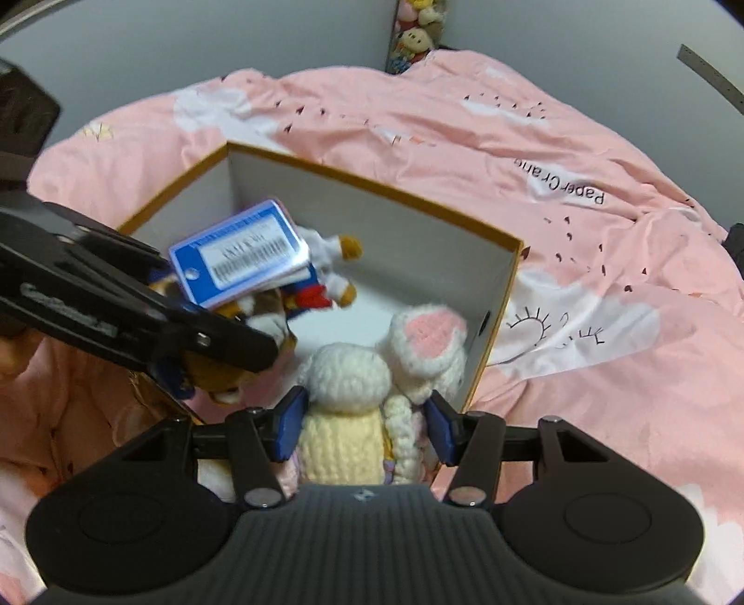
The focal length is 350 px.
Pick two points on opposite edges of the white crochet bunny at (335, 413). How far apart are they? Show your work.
Physical size ~ 2.7 cm
Opposite edges: (305, 413), (381, 414)
Size in the image = sqrt((381 - 305)**2 + (414 - 413)**2) = 76 px
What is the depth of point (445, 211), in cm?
24.2
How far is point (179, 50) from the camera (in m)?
0.800
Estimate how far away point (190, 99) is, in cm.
36.6
